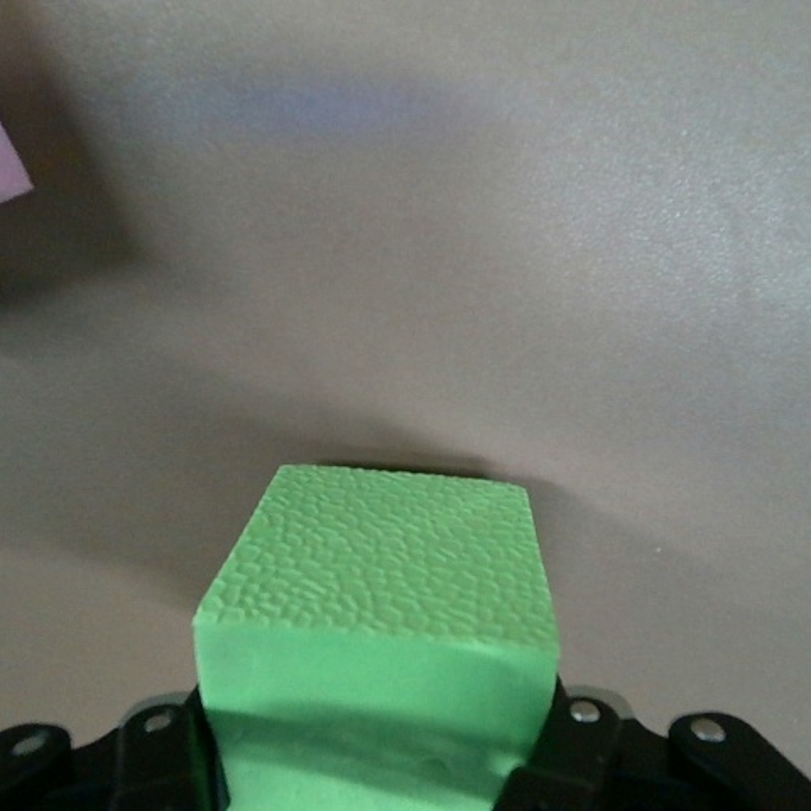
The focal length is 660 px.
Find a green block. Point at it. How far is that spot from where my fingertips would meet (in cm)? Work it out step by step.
Where the fingertips would meet: at (388, 646), depth ~ 16.4 cm
Green block: at (377, 637), depth ~ 10.6 cm
Ahead = object depth - fingertip depth = 10.6 - 16.4 = -5.8 cm
Right of the fingertips ~ 0.2 cm
Down from the fingertips ~ -2.2 cm
Distance = sqrt(ahead**2 + right**2 + down**2) = sqrt((-5.8)**2 + 0.2**2 + (-2.2)**2) = 6.2 cm
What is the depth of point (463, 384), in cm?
16.9
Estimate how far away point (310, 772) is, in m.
0.115
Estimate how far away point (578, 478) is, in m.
0.177
